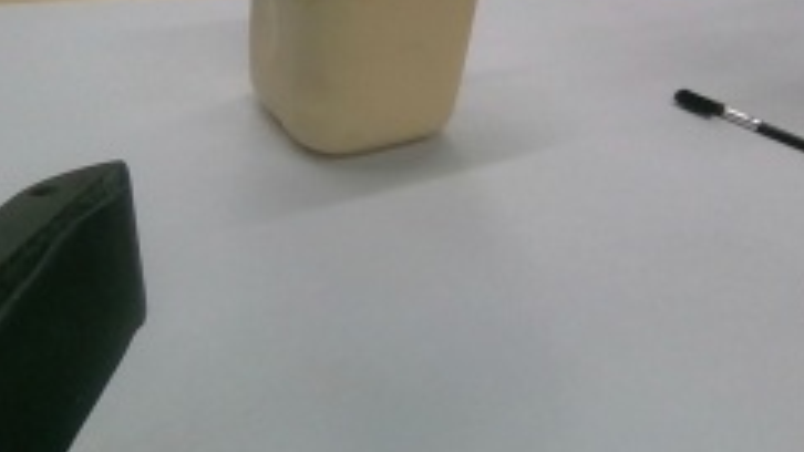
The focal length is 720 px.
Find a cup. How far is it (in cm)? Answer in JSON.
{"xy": [367, 4], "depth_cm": 27.9}
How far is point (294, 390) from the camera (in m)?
0.211
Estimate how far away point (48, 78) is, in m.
0.347
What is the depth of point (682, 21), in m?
0.545
